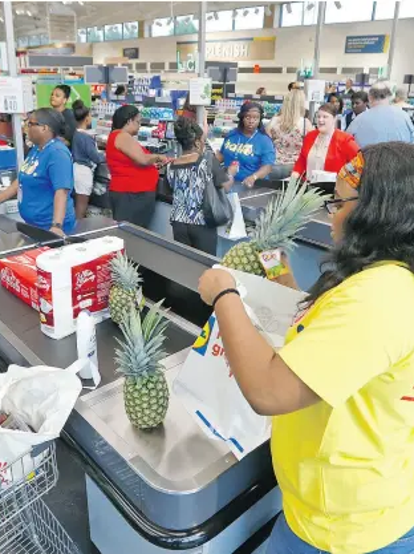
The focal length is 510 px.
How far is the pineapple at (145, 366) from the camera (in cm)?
143.2
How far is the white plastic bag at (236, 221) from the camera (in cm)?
364.1
